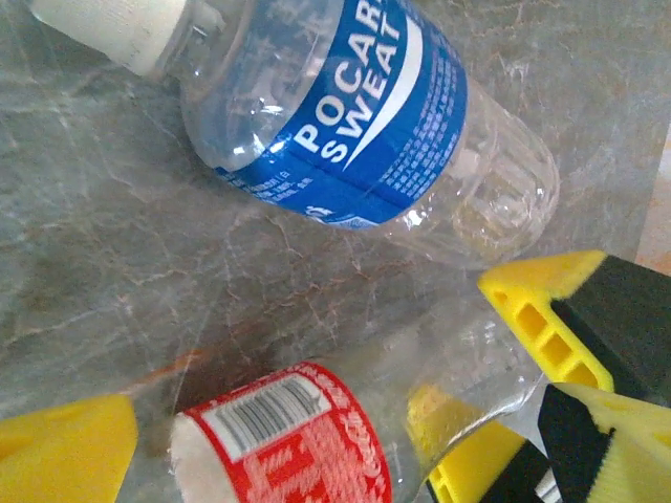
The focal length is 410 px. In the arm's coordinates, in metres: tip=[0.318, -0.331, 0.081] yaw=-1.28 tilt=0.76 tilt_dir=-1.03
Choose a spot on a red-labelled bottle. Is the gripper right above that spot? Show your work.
Red-labelled bottle: pixel (288, 440)
Where the gripper would land: (206, 316)
Gap right in the image ≈ -0.003 m
Gap up in the image ≈ -0.019 m
Image right, in the arm's axes = (cos(yaw), sin(yaw)) = (cos(-1.28), sin(-1.28)) = (0.287, -0.958)
Image up, in the arm's axes = (-sin(yaw), cos(yaw)) = (0.958, 0.287)
Move = gap right × image right + gap up × image up = -0.003 × (0.287, -0.958) + (-0.019) × (0.958, 0.287) = (-0.019, -0.003) m
Target = tip + move = (0.318, -0.331) + (-0.019, -0.003) = (0.299, -0.334) m
Distance to move = √((-0.019)² + (-0.003)²) = 0.019 m
Lined up (within 0.02 m)? 0.019 < 0.02, so yes
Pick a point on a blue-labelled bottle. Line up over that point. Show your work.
Blue-labelled bottle: pixel (358, 115)
Where the gripper would land: (206, 316)
Gap right in the image ≈ 0.014 m
Gap up in the image ≈ 0.063 m
Image right, in the arm's axes = (cos(yaw), sin(yaw)) = (cos(-1.28), sin(-1.28)) = (0.287, -0.958)
Image up, in the arm's axes = (-sin(yaw), cos(yaw)) = (0.958, 0.287)
Move = gap right × image right + gap up × image up = 0.014 × (0.287, -0.958) + 0.063 × (0.958, 0.287) = (0.064, 0.005) m
Target = tip + move = (0.318, -0.331) + (0.064, 0.005) = (0.382, -0.326) m
Distance to move = √(0.064² + 0.005²) = 0.064 m
Lined up already (within 0.02 m)? 0.064 ≥ 0.02, so no
